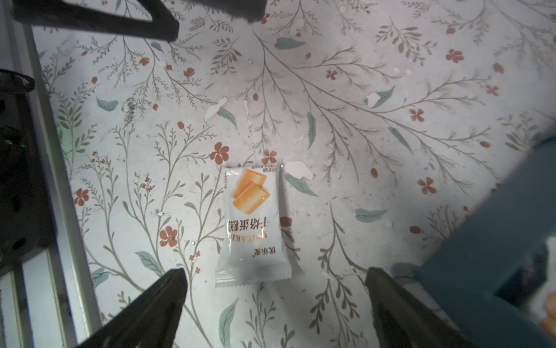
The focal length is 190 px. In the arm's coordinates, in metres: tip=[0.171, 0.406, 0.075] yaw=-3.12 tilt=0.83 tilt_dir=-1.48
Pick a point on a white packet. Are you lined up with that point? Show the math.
White packet: pixel (253, 260)
Going straight down, the gripper lands at: (281, 272)
Gap right in the image ≈ -0.021 m
Gap up in the image ≈ 0.007 m
Image right, in the arm's axes = (cos(yaw), sin(yaw)) = (cos(-3.12), sin(-3.12)) = (-1.000, -0.022)
Image up, in the arm's axes = (-sin(yaw), cos(yaw)) = (0.022, -1.000)
Move = gap right × image right + gap up × image up = -0.021 × (-1.000, -0.022) + 0.007 × (0.022, -1.000) = (0.021, -0.007) m
Goal = tip + move = (0.171, 0.406) + (0.021, -0.007) = (0.192, 0.399) m
Length of the move = √(0.021² + (-0.007)²) = 0.022 m
Lined up (within 0.02 m)? 0.022 ≥ 0.02, so no
